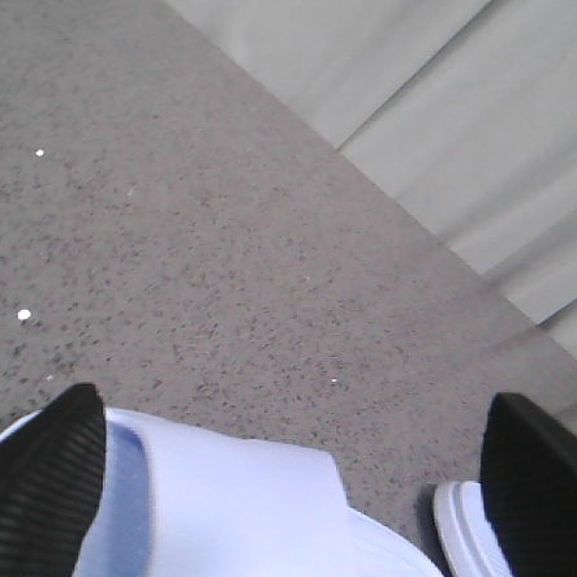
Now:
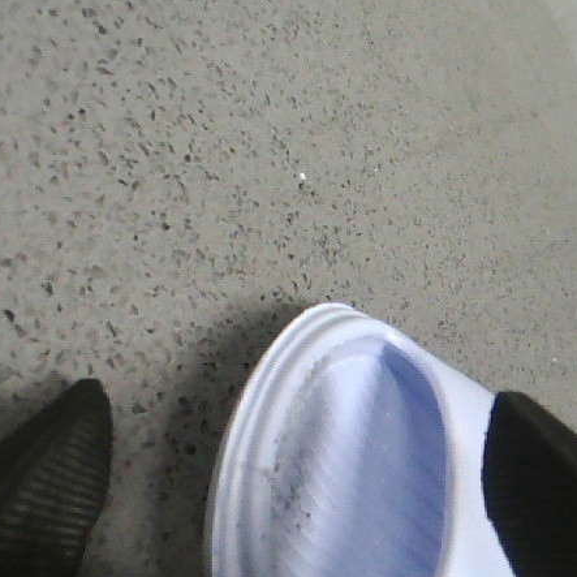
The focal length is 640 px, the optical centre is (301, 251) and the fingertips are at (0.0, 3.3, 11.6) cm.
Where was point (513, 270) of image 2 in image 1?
[274, 321]
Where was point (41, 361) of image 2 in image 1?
out of view
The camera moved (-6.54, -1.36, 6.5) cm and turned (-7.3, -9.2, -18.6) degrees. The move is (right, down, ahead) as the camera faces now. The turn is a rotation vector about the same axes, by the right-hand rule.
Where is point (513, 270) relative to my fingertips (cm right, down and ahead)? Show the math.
In image 1: (274, 321)
Lens distortion: small
Without the rotation = (274, 321) rotated by (7.3, 9.2, 18.6) degrees = (368, 245)
Shift in x = 368 − 513 = -145 px
Pixels from centre = 368 − 301 = 67 px
Depth = (focal length × move right − pixels from centre × move ahead) ÷ shift = (640 × (-6.54) − 67 × 6.5) ÷ (-145) = (-4185.6 − 435.5) ÷ (-145) = -4621.1 ÷ (-145) = 31.9 cm
Right of the camera = (x − centre x) × depth ÷ focal length = (513 − 301) × 31.9 ÷ 640 = 10.6 cm
Down from the camera = (y − centre y) × depth ÷ focal length = (270 − 251) × 31.9 ÷ 640 = 0.9 cm
Offset = (right, down, depth) − fingertips = (10.6, 0.9, 31.9) − (0.0, 3.3, 11.6) = (10.6, -2.4, 20.3) cm
Is that point where the fingertips would close? no
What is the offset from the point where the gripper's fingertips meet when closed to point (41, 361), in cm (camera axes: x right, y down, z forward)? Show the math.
In image 1: out of view, so can't triangulate
Depth ≈ 12.5 cm
Right of the camera = (x − centre x) × depth ÷ focal length = (41 − 301) × 12.5 ÷ 640 = -5.1 cm
Down from the camera = (y − centre y) × depth ÷ focal length = (361 − 251) × 12.5 ÷ 640 = 2.1 cm
Offset = (right, down, depth) − fingertips = (-5.1, 2.1, 12.5) − (0.0, 3.3, 11.6) = (-5.1, -1.2, 0.9) cm
Is that point where the fingertips would close? no
